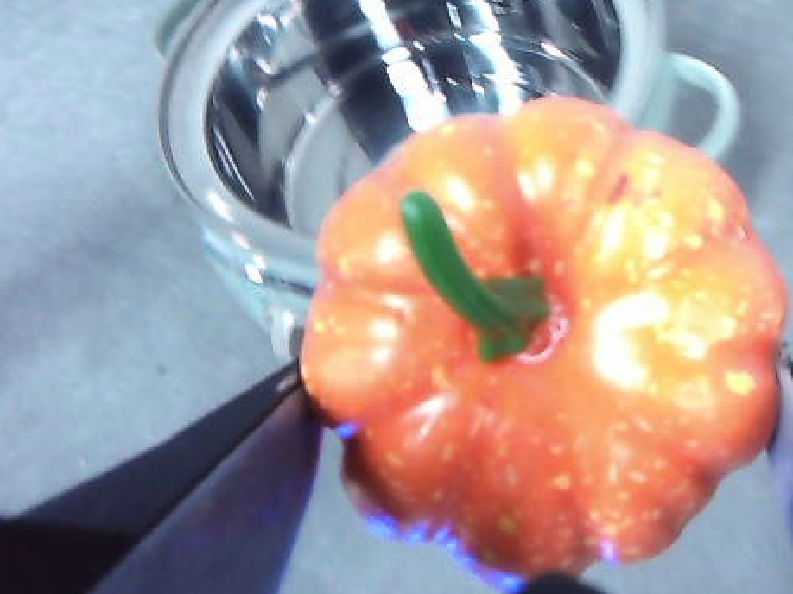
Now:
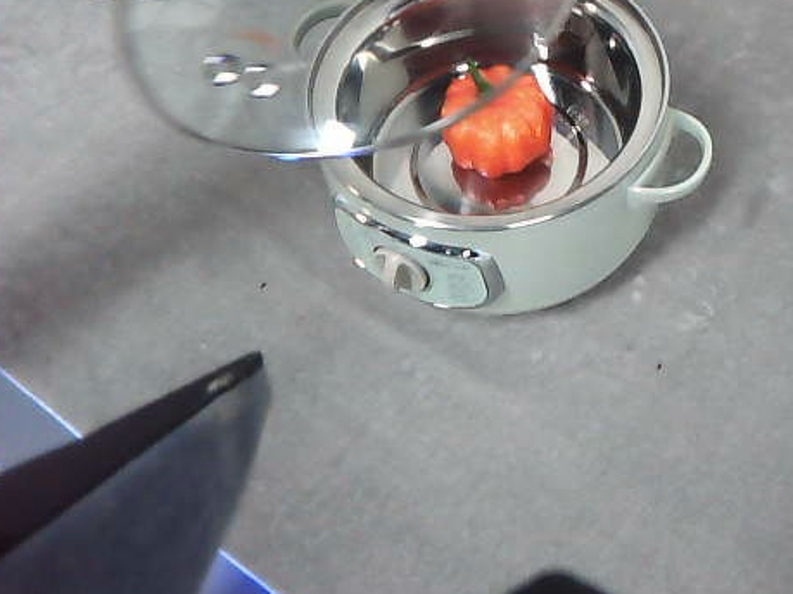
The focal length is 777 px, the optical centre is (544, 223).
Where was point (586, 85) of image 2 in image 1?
[551, 48]
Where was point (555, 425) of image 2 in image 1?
hidden
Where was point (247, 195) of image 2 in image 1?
[145, 255]
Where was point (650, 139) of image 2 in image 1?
[638, 100]
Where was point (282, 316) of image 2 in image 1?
[183, 411]
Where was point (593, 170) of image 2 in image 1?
hidden
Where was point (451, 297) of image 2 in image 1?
hidden
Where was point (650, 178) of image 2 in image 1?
hidden
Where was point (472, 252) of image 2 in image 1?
hidden
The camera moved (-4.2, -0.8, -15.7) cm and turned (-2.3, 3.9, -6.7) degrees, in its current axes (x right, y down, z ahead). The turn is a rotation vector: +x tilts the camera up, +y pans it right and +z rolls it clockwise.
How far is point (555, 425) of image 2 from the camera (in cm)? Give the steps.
Same point in image 1: hidden, so can't triangulate
Depth by eye ≈ 52.4 cm
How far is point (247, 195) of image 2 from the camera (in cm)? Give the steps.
Same point in image 1: (145, 255)
Lens distortion: small
With the camera's turn undone = (145, 255) rotated by (2.3, -3.9, 6.7) degrees = (76, 173)
Shift in x = 76 − 247 = -171 px
Pixels from centre = 76 − 544 = -468 px
Depth = (focal length × move right − pixels from centre × move ahead) / shift = (777 × (-4.2) − (-468) × (-15.7)) / (-171) = (-3263.4 − 7347.6) / (-171) = -10611 / (-171) = 62.1 cm
